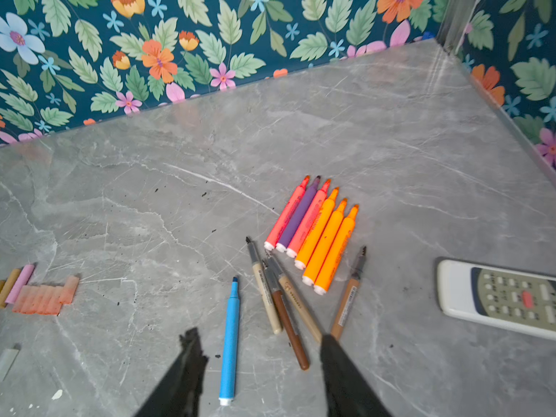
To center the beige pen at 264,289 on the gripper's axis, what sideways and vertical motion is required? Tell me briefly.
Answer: You'd move 1.0 cm right and 12.7 cm down.
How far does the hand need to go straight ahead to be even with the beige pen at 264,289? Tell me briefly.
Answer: 16.6 cm from the fingertips.
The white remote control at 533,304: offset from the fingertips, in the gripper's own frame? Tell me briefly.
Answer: You'd move 26.0 cm right, 8.7 cm down and 10.6 cm forward.
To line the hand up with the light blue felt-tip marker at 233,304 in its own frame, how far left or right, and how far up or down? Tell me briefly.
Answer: Shift 2.8 cm left and 14.0 cm down.
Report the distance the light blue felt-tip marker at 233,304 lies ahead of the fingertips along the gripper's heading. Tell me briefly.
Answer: I'd say 15.6 cm.
